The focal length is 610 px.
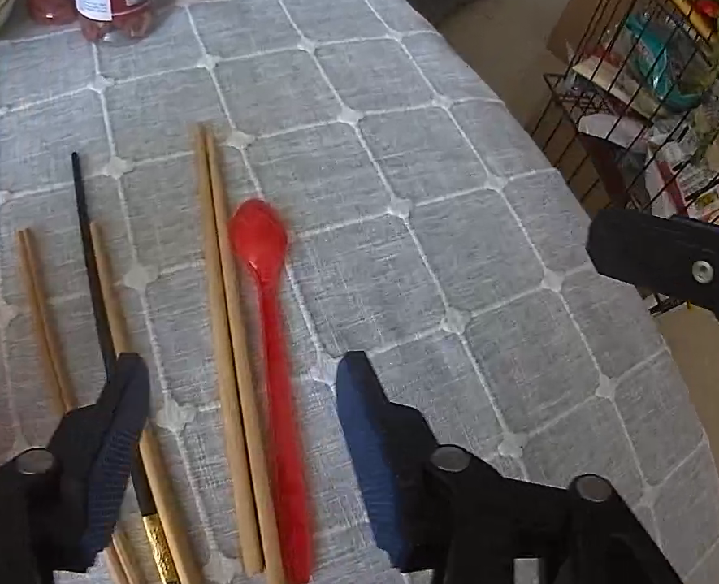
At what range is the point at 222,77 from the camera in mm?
292

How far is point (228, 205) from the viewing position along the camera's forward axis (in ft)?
0.837

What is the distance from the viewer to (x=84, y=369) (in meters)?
0.201

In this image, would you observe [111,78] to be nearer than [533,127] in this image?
Yes

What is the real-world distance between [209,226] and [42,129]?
0.419ft

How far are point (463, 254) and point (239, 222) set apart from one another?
0.125 m

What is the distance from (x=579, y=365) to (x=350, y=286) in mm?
140

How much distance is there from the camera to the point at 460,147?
313 millimetres

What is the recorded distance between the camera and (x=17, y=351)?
194 mm

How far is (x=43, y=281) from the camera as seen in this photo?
0.692 ft

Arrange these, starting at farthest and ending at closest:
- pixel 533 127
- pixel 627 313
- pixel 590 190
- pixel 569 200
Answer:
pixel 533 127, pixel 590 190, pixel 569 200, pixel 627 313

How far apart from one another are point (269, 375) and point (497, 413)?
0.116 meters

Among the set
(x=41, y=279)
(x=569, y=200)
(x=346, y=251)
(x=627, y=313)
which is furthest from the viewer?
(x=569, y=200)

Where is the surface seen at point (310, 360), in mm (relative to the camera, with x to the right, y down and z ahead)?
(-22, 32, 232)

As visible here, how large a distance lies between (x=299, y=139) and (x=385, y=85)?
8.3 cm

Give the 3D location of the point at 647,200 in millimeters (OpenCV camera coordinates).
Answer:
(309, -83, 457)

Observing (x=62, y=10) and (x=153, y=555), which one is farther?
(x=62, y=10)

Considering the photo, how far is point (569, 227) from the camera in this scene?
1.004ft

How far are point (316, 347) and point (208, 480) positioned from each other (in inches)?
3.13

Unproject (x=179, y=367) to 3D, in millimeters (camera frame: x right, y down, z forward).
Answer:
(-80, 35, 214)

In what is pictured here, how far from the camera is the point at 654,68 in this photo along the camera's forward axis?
392 mm

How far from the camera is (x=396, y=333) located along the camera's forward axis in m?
0.249

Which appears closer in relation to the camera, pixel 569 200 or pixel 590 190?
pixel 569 200
